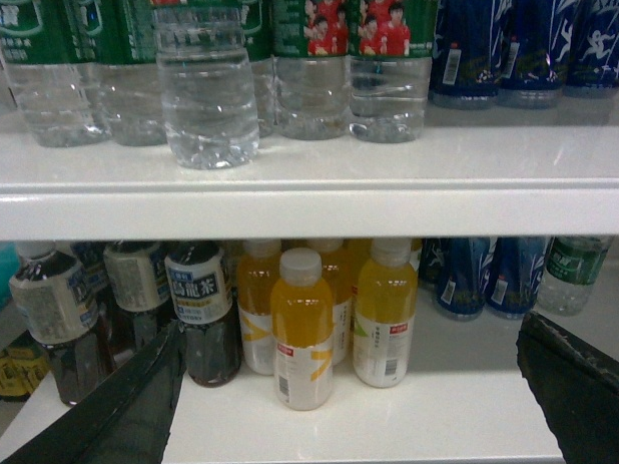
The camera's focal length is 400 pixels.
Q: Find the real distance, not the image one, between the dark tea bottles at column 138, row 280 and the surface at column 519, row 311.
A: About 504 millimetres.
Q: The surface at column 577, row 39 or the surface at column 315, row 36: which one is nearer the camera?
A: The surface at column 315, row 36.
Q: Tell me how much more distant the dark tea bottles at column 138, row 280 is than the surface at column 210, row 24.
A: About 197 millimetres.
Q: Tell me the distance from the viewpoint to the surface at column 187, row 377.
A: About 479 millimetres.
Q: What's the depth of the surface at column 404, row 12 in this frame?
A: About 271 millimetres.
